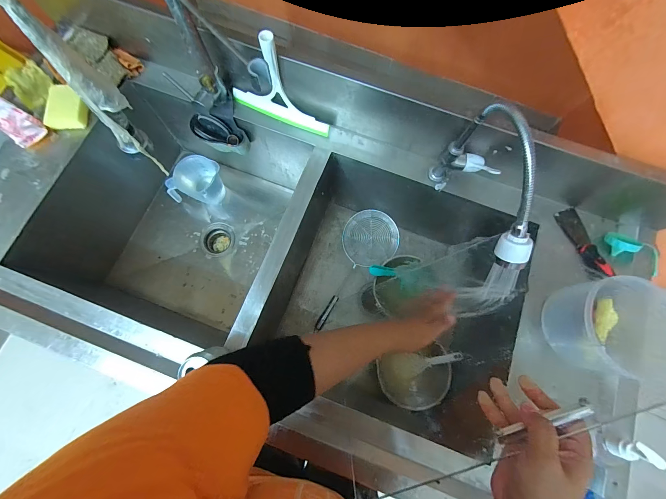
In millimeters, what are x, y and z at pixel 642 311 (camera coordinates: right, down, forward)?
(617, 124, 578)

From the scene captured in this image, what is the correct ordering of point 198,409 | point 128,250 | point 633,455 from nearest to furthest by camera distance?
point 198,409 < point 633,455 < point 128,250

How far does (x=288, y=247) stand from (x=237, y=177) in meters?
0.505

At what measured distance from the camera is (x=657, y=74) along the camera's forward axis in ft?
1.393

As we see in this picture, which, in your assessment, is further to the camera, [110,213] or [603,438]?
[110,213]

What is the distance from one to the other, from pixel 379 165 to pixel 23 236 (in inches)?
31.61

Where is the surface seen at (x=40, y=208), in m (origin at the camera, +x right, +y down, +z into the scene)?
(-0.647, -0.091, 0.645)

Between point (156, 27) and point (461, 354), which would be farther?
point (461, 354)

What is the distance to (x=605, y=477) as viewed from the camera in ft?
1.706

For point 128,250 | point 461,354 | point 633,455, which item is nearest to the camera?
point 633,455

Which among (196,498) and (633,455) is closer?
(196,498)

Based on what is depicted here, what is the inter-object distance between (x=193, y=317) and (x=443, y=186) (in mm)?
783

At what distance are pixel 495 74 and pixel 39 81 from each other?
171.5 cm

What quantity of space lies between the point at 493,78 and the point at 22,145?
5.830 feet

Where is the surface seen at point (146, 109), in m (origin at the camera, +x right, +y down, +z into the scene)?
(-0.538, -0.405, 0.841)

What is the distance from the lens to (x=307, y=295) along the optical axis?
894 millimetres

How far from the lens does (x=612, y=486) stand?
0.511 meters

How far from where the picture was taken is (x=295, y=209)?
646mm

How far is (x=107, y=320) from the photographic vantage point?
1.906 ft

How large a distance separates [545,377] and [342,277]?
1.803ft

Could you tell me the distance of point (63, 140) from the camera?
67.8 cm

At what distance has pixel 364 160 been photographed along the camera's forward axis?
69.9 centimetres

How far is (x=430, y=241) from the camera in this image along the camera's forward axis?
3.008ft
